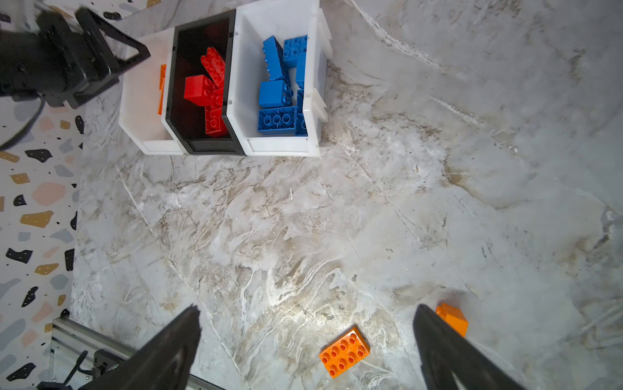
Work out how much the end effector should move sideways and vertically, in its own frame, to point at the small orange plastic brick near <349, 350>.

right by 2.2 in, then down by 8.2 in

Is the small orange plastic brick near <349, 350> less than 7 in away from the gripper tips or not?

no

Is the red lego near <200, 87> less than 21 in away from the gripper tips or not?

yes

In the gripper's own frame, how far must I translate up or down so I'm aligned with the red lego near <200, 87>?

up by 2.8 in

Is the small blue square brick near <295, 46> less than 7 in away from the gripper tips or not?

no

